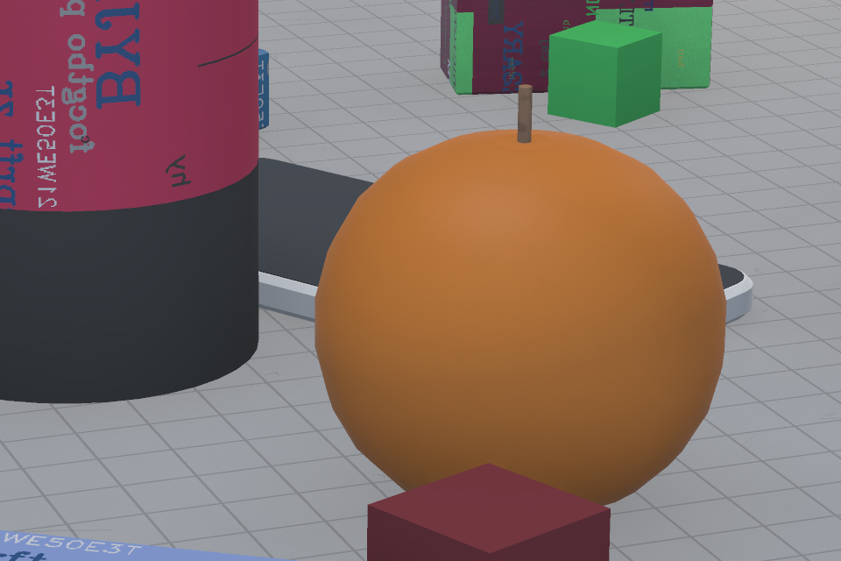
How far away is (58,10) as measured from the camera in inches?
26.29

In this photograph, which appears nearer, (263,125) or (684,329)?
(684,329)

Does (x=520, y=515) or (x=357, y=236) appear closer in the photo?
(x=520, y=515)

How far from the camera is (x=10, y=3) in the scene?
2.192 ft

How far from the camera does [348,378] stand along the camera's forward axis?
0.62 m

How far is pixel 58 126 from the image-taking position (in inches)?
26.57

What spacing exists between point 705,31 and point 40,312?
0.957 feet

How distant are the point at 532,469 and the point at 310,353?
0.409ft

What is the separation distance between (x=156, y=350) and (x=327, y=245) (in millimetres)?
82

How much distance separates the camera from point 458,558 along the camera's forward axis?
1.817 ft

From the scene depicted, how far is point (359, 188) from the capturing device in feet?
2.65

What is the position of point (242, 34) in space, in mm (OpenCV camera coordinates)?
(-36, -49, 694)

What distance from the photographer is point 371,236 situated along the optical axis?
614 millimetres

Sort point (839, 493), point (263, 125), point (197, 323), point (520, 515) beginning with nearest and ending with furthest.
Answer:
point (520, 515)
point (839, 493)
point (197, 323)
point (263, 125)

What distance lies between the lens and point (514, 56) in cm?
92.0

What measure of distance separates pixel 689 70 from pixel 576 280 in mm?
336

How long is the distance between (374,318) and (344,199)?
0.637 ft

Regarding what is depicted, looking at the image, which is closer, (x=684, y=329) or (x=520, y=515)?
(x=520, y=515)

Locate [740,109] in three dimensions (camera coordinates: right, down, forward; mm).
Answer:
(84, -45, 912)

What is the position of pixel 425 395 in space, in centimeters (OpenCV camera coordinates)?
(0.1, 2.0, 60.4)

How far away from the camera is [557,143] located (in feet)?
2.05

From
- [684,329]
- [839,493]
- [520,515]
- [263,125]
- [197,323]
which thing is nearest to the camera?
[520,515]

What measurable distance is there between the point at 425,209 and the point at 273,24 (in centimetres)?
39.2
